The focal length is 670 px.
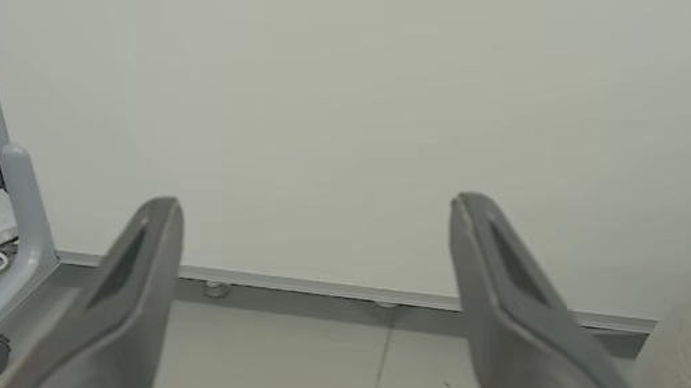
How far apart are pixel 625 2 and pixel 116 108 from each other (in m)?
0.568

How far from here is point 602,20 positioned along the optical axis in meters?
0.640

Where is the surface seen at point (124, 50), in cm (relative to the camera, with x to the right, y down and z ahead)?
(-25.4, -16.5, 74.1)

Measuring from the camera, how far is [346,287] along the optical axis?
85.9cm

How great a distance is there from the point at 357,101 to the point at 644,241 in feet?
1.159

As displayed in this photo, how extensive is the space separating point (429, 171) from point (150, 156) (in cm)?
34.2

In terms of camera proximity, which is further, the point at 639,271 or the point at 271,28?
the point at 639,271

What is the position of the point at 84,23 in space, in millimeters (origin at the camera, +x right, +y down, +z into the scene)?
(-299, -195, 733)

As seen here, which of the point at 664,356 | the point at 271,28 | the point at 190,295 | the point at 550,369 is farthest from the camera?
the point at 190,295

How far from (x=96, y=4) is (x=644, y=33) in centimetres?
57.4

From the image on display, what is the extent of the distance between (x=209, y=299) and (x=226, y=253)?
0.120 m

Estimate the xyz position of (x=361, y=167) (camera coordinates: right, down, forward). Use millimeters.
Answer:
(18, -30, 766)

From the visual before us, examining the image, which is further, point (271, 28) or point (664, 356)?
point (271, 28)

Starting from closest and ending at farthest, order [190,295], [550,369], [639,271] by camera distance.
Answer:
[550,369] < [639,271] < [190,295]

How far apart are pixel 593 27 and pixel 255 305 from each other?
1.873 ft

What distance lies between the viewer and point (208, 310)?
0.932m

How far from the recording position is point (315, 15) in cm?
68.3

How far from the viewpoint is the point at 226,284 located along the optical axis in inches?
38.00

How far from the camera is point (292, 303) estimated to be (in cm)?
94.9

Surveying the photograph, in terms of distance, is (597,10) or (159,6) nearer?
(597,10)

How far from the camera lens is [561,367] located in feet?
0.255

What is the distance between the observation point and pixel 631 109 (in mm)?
679

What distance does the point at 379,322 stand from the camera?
0.914 metres
